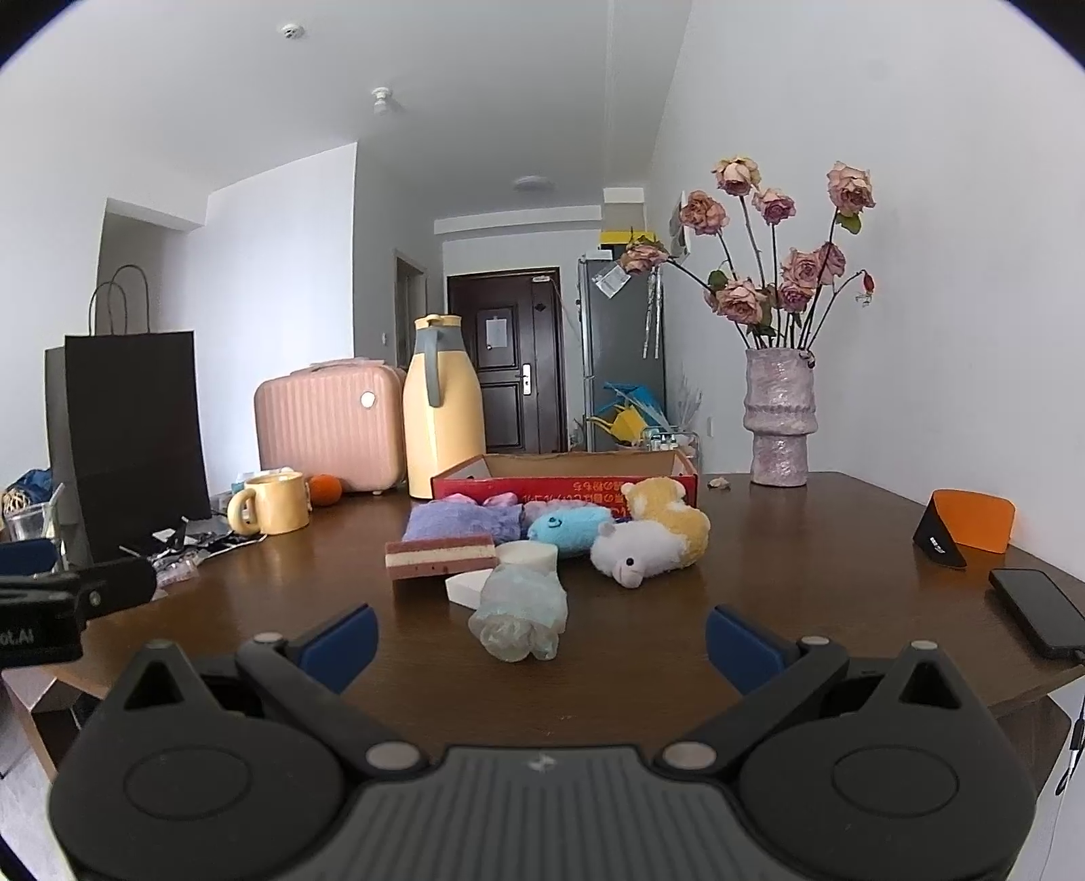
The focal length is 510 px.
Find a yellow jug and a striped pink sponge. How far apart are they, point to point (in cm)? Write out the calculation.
Yellow jug: pixel (441, 407), depth ≈ 79.8 cm
Striped pink sponge: pixel (441, 556), depth ≈ 43.5 cm
Gap across the image ≈ 20.6 cm
Depth gap = 79.8 − 43.5 = 36.3 cm
Distance = √(gap across the image² + depth gap²) = √(20.6² + 36.3²) = 41.7 cm
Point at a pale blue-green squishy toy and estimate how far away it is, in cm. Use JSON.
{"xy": [523, 610], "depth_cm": 30.8}
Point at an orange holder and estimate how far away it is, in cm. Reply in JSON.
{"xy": [970, 529], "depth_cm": 43.1}
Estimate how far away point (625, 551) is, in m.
0.439
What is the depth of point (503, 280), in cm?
482.6
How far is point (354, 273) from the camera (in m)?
2.862
